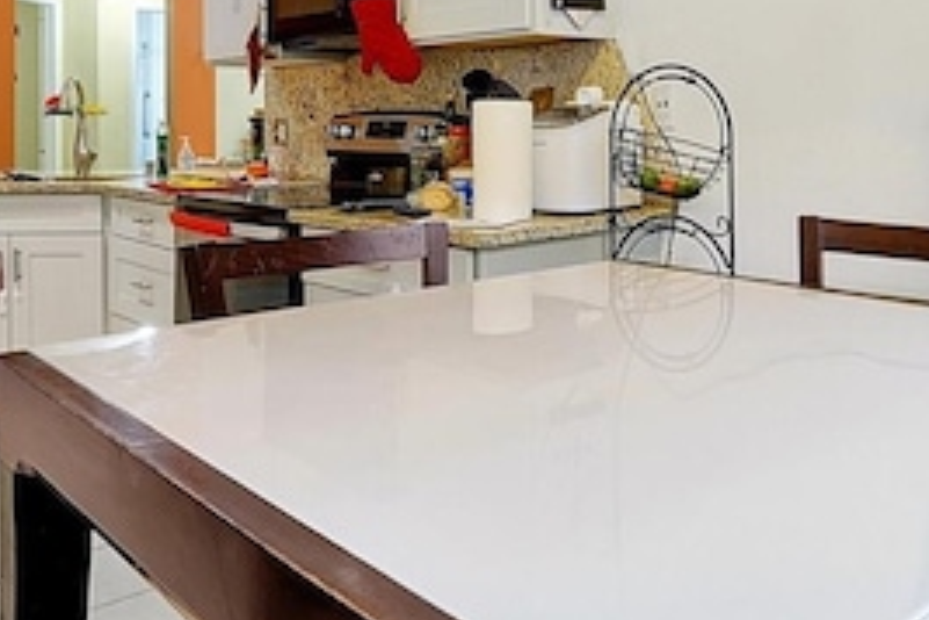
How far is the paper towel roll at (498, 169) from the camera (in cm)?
262.5
